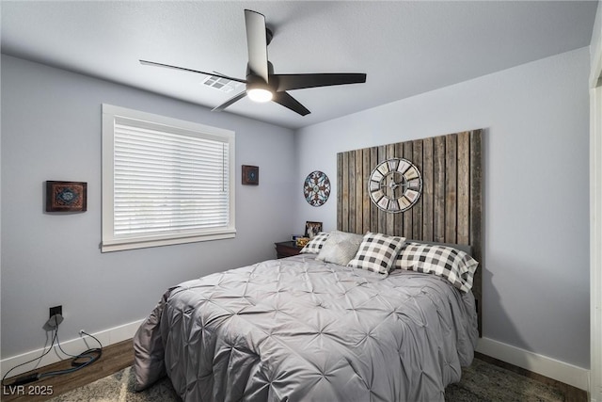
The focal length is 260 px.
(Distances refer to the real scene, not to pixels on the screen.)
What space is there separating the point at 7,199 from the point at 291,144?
318 cm

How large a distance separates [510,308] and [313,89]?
2719mm

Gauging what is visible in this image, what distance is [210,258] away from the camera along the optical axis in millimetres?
3289

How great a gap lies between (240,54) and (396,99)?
182 cm

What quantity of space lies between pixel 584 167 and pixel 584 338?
1280 millimetres

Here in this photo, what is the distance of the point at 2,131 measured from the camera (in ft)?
6.73

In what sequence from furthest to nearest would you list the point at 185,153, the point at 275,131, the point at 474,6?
the point at 275,131
the point at 185,153
the point at 474,6

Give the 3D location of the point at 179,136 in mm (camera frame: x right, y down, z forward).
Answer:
(-1416, -743, 3061)

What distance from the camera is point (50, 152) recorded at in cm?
226

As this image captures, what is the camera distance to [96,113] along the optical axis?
2.49 m

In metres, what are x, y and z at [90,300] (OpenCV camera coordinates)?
(-1.96, 0.93, 2.46)

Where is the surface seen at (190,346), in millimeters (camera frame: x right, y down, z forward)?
(-660, 870, 1572)

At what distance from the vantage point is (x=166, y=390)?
1891 millimetres

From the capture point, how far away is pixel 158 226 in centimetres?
291

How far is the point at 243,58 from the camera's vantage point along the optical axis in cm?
215

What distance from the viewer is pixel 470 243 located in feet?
8.07

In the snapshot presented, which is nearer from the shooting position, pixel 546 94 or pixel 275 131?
pixel 546 94

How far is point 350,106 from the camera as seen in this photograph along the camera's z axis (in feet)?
10.6

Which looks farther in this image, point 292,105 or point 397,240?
point 397,240

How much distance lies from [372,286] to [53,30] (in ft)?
9.35

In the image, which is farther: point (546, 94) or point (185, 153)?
point (185, 153)

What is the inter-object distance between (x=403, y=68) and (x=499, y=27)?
2.26ft

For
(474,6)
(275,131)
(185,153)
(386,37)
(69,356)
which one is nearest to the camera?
(474,6)
